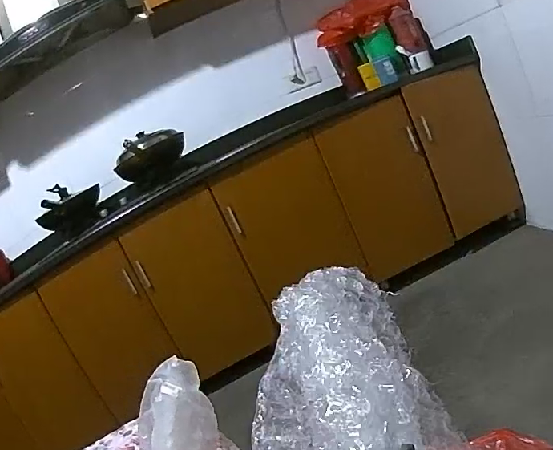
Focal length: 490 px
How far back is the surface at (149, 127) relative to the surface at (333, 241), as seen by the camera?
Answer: 1.3 feet
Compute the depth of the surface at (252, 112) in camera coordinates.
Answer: 7.6 feet
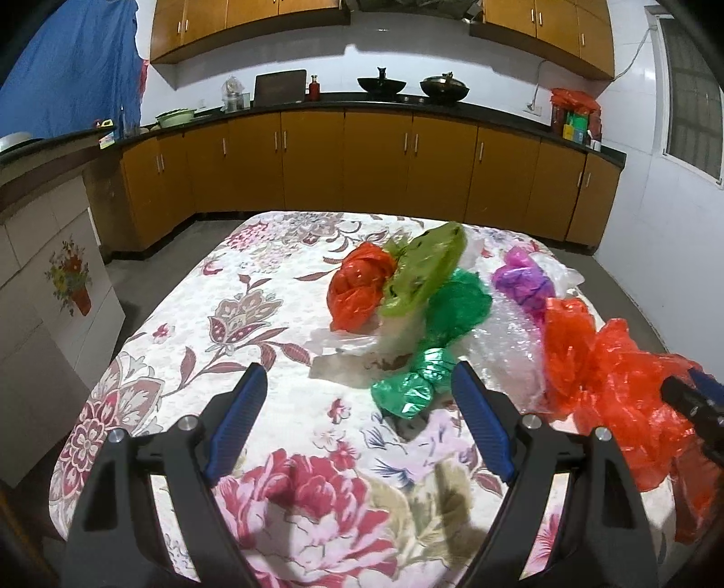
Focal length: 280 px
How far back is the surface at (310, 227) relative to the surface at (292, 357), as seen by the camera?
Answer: 0.6 feet
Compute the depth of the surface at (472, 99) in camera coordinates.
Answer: 5.1 feet
